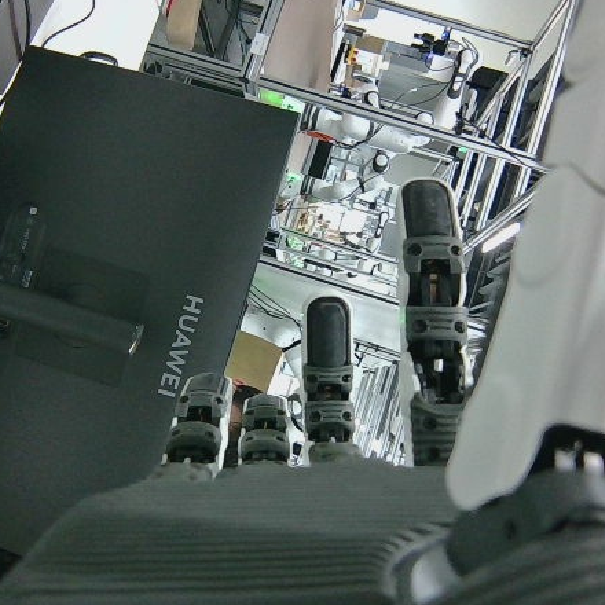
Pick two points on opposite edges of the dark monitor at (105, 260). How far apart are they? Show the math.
Physical size ~ 51.7 cm
Edges: (19, 554), (159, 80)
Size in the image = sqrt((159 - 19)**2 + (554 - 80)**2) = 494 px
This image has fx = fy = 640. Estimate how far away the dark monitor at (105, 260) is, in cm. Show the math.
Depth = focal length * physical size / size in the image = 640 * 51.7 / 494 = 67.0 cm
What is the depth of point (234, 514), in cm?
8.4
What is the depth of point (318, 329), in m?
0.258
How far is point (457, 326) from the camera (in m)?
0.179
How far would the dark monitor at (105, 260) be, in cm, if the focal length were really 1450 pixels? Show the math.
Depth = focal length * physical size / size in the image = 1450 * 51.7 / 494 = 151.8 cm
